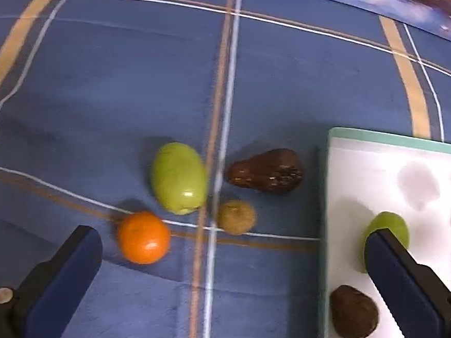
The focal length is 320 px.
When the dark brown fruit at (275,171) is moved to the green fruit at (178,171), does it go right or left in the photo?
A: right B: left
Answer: B
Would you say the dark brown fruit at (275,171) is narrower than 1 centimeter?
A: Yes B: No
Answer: B
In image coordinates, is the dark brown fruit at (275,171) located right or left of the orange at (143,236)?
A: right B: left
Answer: A
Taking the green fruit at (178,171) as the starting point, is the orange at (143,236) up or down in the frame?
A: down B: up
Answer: A
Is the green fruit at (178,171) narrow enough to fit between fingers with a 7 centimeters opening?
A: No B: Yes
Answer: B
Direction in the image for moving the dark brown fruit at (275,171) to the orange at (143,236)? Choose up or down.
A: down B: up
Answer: A
